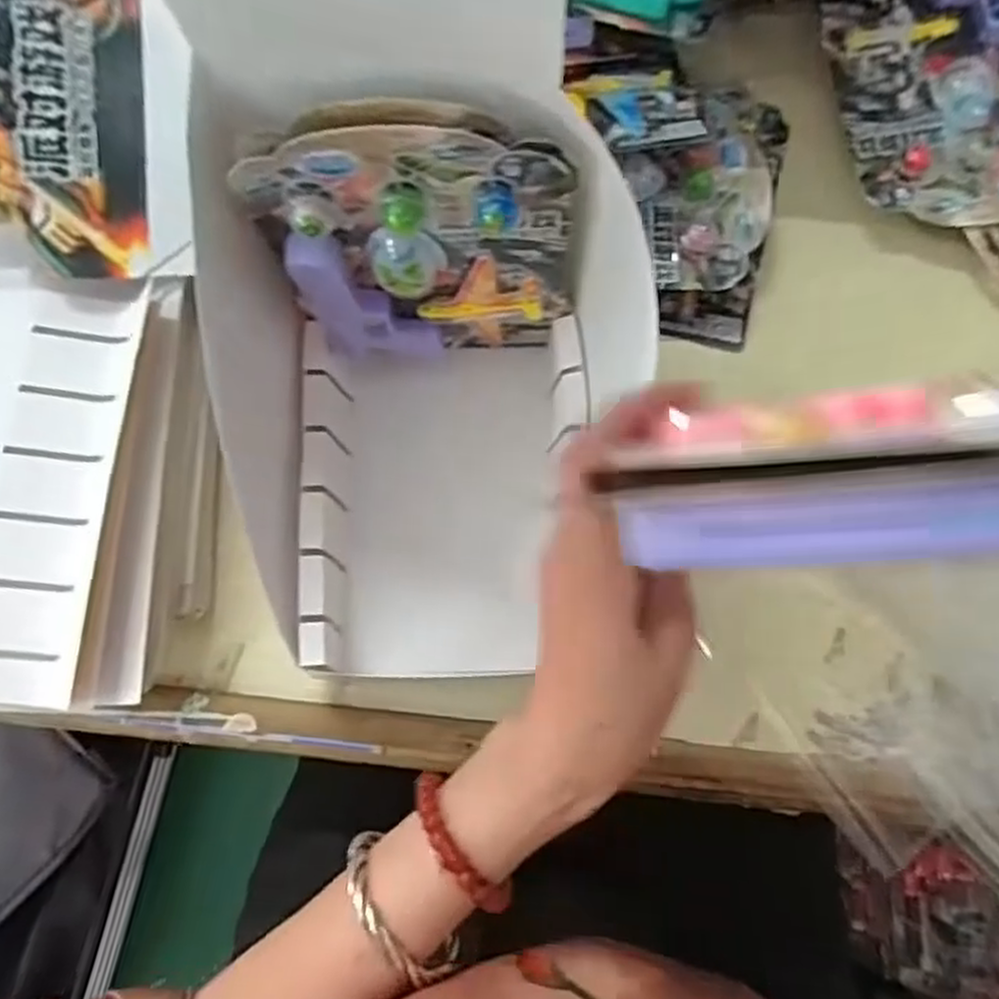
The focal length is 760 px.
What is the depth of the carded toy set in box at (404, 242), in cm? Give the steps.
Endpoints: (228, 186), (577, 186)
Physical size ≈ 17.1 cm
Size in the image = 577 - 228 = 349 px
Depth = focal length * physical size / size in the image = 760 * 17.1 / 349 = 37.2 cm
